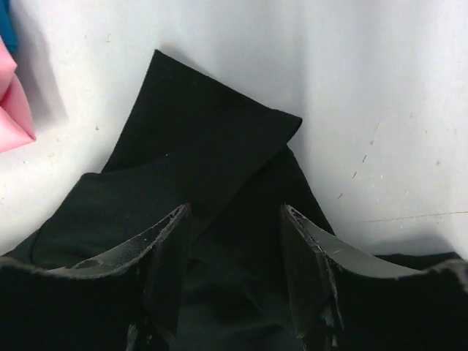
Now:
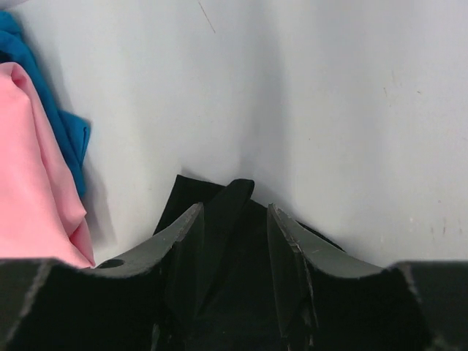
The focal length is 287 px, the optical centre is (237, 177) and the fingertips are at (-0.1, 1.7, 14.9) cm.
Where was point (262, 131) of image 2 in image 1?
out of view
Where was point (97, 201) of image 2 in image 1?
[36, 60]
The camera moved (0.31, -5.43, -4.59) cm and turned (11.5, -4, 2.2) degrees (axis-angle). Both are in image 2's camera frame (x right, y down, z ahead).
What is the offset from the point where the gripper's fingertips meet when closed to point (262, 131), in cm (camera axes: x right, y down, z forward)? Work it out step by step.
Match in image 1: out of view, so can't triangulate
Depth by eye ≈ 20.9 cm
Right of the camera = (x - centre x) × depth / focal length = (262 - 237) × 20.9 / 287 = 1.8 cm
Down from the camera = (y - centre y) × depth / focal length = (131 - 177) × 20.9 / 287 = -3.3 cm
From the fingertips = (right, down, depth) - fingertips = (1.8, -3.3, 20.9) - (-0.1, 1.7, 14.9) = (1.9, -5.0, 6.0) cm
Is that point where the fingertips would close? no
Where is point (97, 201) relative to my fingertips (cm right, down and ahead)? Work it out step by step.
Match in image 1: (36, 60)
Lens distortion: small
Without the rotation = (36, 60) rotated by (-11.5, 4, -2.2) degrees = (71, 133)
Shift in y = 133 - 201 = -68 px
Pixels from centre = 133 - 177 = -44 px
Depth = (focal length × move down - pixels from centre × move ahead) / shift = (287 × (-5.43) - (-44) × (-4.59)) / (-68) = (-1558.41 - 201.96) / (-68) = -1760.37 / (-68) = 25.9 cm
Right of the camera = (x - centre x) × depth / focal length = (97 - 237) × 25.9 / 287 = -12.6 cm
Down from the camera = (y - centre y) × depth / focal length = (201 - 177) × 25.9 / 287 = 2.2 cm
From the fingertips = (right, down, depth) - fingertips = (-12.6, 2.2, 25.9) - (-0.1, 1.7, 14.9) = (-12.5, 0.5, 11.0) cm
Is that point where the fingertips would close? no
